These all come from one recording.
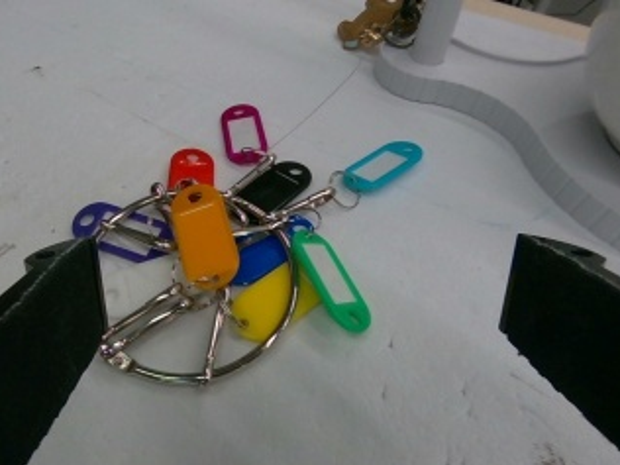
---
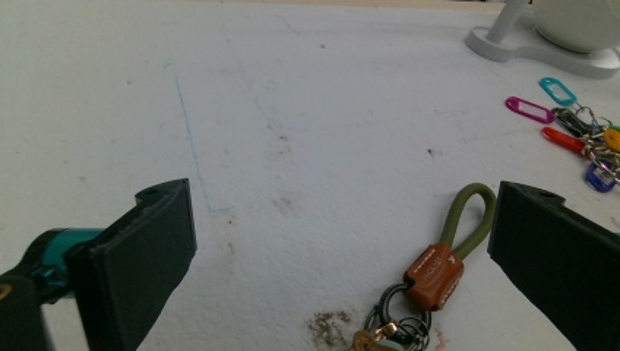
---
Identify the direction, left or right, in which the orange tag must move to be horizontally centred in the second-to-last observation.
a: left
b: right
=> b
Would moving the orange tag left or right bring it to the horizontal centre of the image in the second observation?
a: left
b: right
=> a
